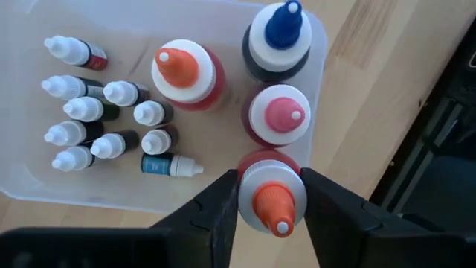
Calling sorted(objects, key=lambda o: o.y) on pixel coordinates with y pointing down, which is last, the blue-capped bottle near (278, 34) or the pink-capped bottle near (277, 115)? The pink-capped bottle.
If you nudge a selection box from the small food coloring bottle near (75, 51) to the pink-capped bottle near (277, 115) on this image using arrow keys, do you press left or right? Right.
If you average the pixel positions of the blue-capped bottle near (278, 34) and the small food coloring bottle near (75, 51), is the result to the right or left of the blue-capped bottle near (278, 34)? Left.
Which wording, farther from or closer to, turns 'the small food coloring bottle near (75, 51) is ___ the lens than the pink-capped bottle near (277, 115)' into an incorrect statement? Closer to.
